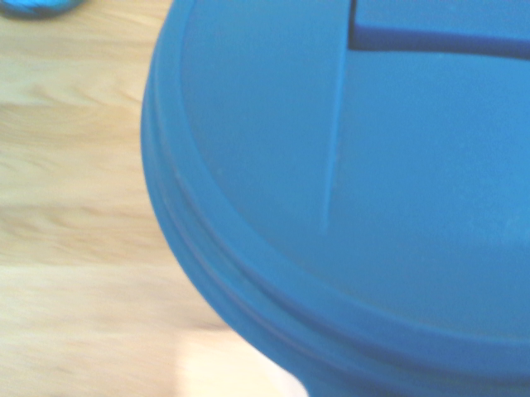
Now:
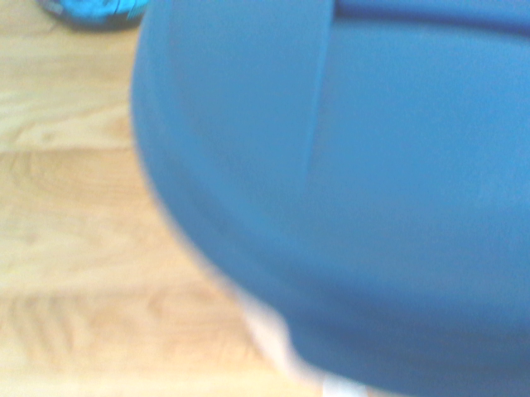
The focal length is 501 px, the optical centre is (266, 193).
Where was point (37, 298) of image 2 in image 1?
out of view
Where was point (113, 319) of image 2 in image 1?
[25, 219]
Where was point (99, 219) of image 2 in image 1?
[20, 152]
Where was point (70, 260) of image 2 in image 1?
out of view
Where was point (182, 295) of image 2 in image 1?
[78, 204]
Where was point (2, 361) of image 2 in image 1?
out of view
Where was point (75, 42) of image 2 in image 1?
[11, 27]
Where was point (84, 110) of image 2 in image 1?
[14, 76]
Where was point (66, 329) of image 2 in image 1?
out of view
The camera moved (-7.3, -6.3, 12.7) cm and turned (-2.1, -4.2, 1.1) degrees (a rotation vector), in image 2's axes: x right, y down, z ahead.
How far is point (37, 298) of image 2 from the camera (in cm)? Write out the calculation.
In image 1: out of view, so can't triangulate
Estimated depth ≈ 29.4 cm
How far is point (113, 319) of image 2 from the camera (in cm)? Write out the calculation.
In image 1: (25, 219)
Lens distortion: small
Without the rotation = (25, 219) rotated by (2.1, 4.2, -1.1) degrees = (69, 204)
Shift in y = 204 - 319 = -115 px
Pixels from centre = 204 - 193 = 11 px
Depth = (focal length × move down - pixels from centre × move ahead) / shift = (501 × (-6.3) - 11 × 12.7) / (-115) = (-3156.3 - 139.7) / (-115) = -3296 / (-115) = 28.7 cm
